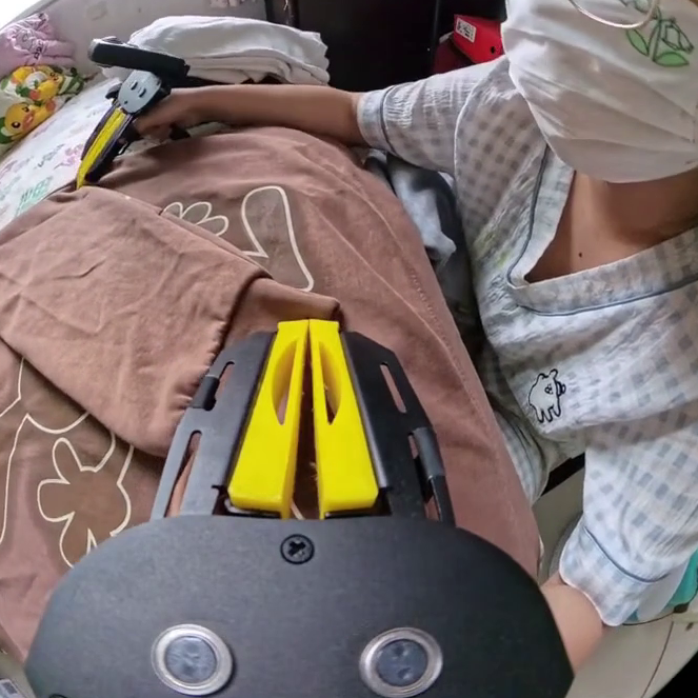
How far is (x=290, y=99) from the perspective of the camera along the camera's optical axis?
1.087 ft

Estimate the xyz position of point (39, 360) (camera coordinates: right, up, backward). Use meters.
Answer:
(-0.301, -0.022, -0.187)

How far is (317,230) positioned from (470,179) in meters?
0.236

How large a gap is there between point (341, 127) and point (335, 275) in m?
0.311

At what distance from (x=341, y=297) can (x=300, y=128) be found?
12.99 inches

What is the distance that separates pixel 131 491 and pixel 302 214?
27.9 cm

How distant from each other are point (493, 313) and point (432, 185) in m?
0.211

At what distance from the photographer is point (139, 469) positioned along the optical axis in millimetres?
175

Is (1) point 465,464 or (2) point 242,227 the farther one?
(2) point 242,227

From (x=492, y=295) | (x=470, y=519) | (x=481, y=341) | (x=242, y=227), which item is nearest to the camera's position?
(x=470, y=519)

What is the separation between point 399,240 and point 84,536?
1.284 ft

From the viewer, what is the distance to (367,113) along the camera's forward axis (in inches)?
13.74

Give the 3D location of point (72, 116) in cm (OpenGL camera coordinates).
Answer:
(-90.6, 77.0, -48.8)

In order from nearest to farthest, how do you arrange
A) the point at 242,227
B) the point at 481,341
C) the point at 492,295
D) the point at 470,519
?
the point at 470,519, the point at 242,227, the point at 492,295, the point at 481,341

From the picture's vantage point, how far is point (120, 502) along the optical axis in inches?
6.40

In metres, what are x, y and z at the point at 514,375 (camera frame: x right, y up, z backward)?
(0.234, -0.041, -0.389)

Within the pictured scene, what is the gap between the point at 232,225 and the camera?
0.260m

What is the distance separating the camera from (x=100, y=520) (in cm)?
15.4

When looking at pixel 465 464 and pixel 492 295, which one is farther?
pixel 492 295

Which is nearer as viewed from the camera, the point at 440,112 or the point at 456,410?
the point at 456,410

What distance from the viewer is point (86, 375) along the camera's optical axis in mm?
189

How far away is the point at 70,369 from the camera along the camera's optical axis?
0.190 m

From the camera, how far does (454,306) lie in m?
0.477
